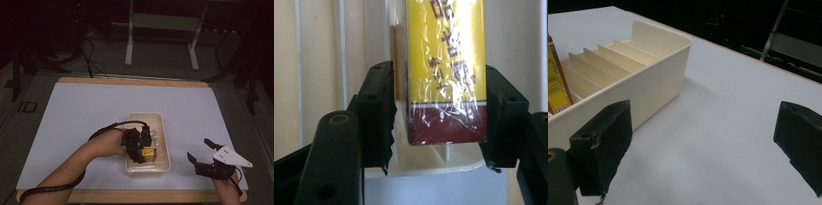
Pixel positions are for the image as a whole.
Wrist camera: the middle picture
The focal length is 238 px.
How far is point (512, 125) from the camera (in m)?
0.076
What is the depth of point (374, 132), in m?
0.076
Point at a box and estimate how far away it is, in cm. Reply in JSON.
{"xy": [445, 52], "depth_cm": 7.2}
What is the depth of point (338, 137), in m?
0.063
